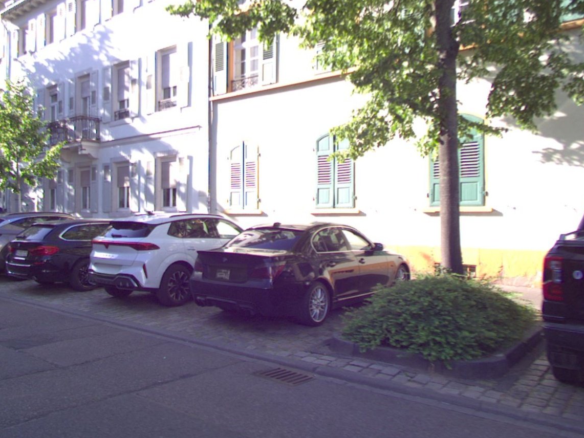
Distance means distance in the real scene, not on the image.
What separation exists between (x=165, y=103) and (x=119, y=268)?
11.1 meters

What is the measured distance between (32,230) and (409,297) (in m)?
7.60

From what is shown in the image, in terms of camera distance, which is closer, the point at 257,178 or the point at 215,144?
the point at 257,178

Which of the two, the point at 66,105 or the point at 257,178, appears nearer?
the point at 257,178

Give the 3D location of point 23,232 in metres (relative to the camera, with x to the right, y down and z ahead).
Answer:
(-5.60, 0.27, 10.15)

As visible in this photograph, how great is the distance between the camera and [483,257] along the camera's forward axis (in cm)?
1162

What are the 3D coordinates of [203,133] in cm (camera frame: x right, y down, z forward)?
(-290, -272, 1642)

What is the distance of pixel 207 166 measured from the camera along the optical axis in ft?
53.6

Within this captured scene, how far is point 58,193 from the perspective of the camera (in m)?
21.7

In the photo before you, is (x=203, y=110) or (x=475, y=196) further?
(x=203, y=110)

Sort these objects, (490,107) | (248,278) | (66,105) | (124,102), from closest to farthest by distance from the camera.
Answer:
(248,278), (490,107), (124,102), (66,105)

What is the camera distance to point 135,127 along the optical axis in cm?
1852

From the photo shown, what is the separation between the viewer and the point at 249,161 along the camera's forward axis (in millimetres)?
15413

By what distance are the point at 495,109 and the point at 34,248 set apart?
8680 mm

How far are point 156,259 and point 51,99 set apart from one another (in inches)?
715

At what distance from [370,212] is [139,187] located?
9313mm

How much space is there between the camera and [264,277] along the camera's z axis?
675 centimetres

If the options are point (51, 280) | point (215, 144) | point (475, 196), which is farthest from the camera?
point (215, 144)

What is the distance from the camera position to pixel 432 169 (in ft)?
40.1

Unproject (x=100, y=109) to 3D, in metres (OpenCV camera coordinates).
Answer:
(-7.73, -4.31, 19.84)

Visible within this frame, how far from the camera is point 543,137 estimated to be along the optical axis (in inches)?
433

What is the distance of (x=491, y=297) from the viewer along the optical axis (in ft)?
20.6

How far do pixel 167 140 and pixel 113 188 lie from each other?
361 centimetres
